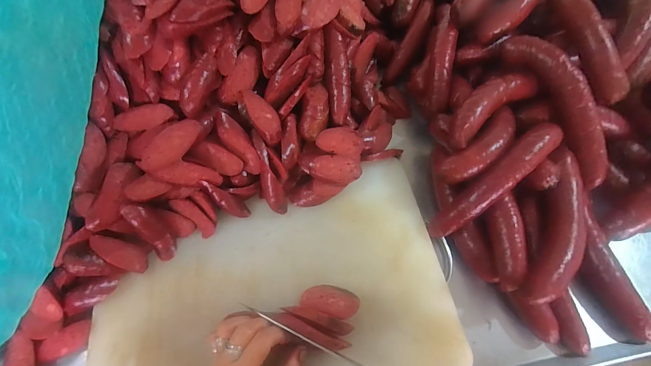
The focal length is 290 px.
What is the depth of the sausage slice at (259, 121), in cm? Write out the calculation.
Edge pixels: (241, 91), (279, 140)
Physical size ≈ 8.6 cm
Size in the image = √((279 - 241)² + (140 - 91)²) = 62 px
Depth = focal length · physical size / size in the image = 290 · 8.6 / 62 = 40.2 cm
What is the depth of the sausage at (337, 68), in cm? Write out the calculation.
Edge pixels: (332, 24), (337, 125)
Physical size ≈ 15.5 cm
Size in the image = √((337 - 332)² + (125 - 24)²) = 101 px
Depth = focal length · physical size / size in the image = 290 · 15.5 / 101 = 44.5 cm
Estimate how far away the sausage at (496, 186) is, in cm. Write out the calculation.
Edge pixels: (435, 236), (557, 125)
Physical size ≈ 21.5 cm
Size in the image = √((557 - 435)² + (236 - 125)²) = 165 px
Depth = focal length · physical size / size in the image = 290 · 21.5 / 165 = 37.8 cm
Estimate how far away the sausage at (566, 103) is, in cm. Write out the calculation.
Edge pixels: (511, 37), (604, 179)
Physical size ≈ 24.3 cm
Size in the image = √((604 - 511)² + (179 - 37)²) = 170 px
Depth = focal length · physical size / size in the image = 290 · 24.3 / 170 = 41.5 cm
